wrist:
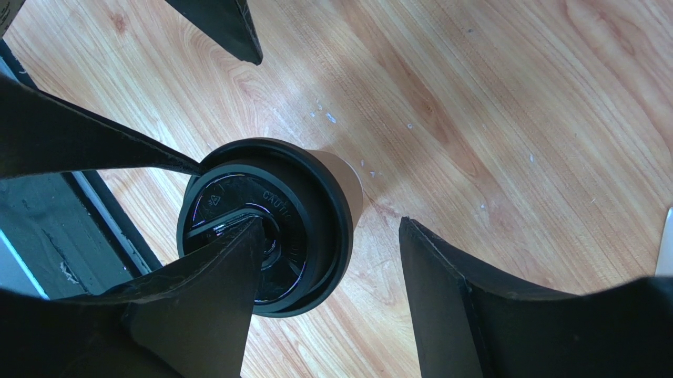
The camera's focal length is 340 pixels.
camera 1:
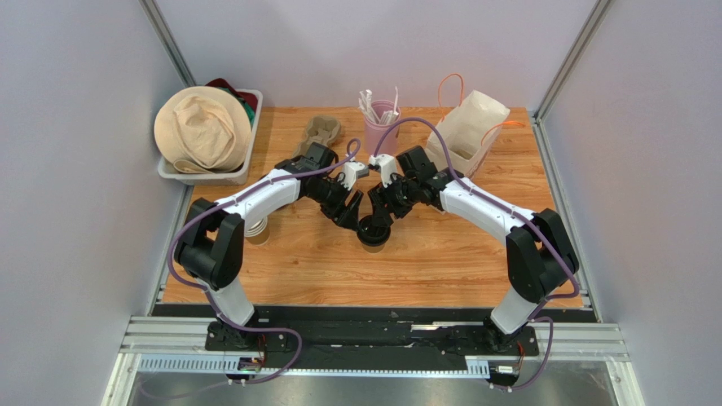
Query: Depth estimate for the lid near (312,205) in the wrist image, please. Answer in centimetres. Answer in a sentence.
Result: The distance between the camera and the lid near (312,205) in the wrist image comes out to 14.4 cm.
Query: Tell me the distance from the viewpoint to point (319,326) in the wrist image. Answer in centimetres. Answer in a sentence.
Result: The camera sees point (319,326) in the wrist image at a depth of 27.1 cm.
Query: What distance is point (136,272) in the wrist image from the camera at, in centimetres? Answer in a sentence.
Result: In camera coordinates, point (136,272) in the wrist image has a depth of 32.9 cm.
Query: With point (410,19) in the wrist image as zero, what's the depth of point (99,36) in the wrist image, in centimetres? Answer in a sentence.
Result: Subtracting the depth of point (410,19) in the wrist image from that of point (99,36) in the wrist image gives 7.6 cm.
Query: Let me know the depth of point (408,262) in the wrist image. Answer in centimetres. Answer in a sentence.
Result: Point (408,262) in the wrist image lies at roughly 12.9 cm from the camera.
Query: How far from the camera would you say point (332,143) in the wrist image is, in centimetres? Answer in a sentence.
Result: The camera sees point (332,143) in the wrist image at a depth of 23.9 cm.
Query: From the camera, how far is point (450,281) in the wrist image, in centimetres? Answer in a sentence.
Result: In camera coordinates, point (450,281) in the wrist image has a depth of 8.4 cm.
